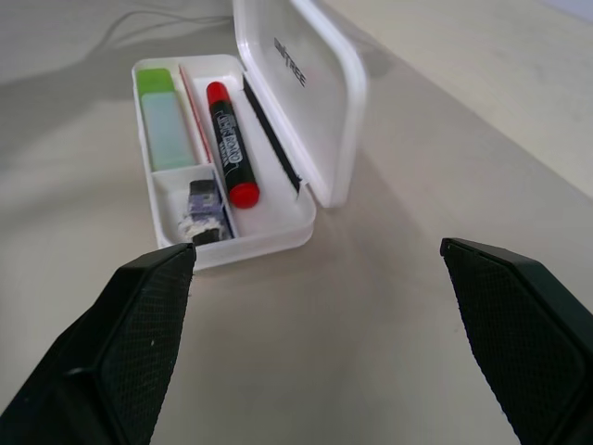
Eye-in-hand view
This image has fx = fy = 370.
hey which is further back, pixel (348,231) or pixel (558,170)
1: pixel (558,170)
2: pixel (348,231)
1

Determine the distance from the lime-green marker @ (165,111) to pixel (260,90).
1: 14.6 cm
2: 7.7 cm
2

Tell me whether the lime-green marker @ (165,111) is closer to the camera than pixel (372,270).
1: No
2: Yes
1

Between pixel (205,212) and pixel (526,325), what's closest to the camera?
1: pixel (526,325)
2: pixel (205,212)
1

